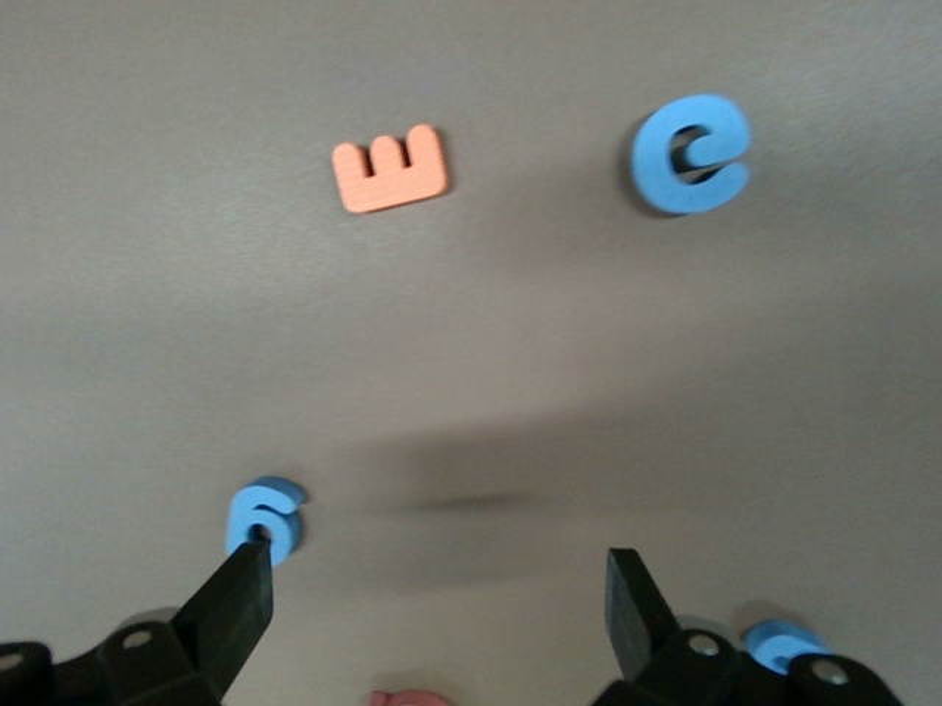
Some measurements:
My fingers vs the blue letter at [717, 116]: how far apart, left to right? Tell me briefly. Answer: 77 millimeters to the right, more or less.
The blue letter at [717, 116]: how far above or below the gripper axis, as the wrist camera sees it? Tell me briefly. Answer: The blue letter at [717, 116] is 130 millimeters up.
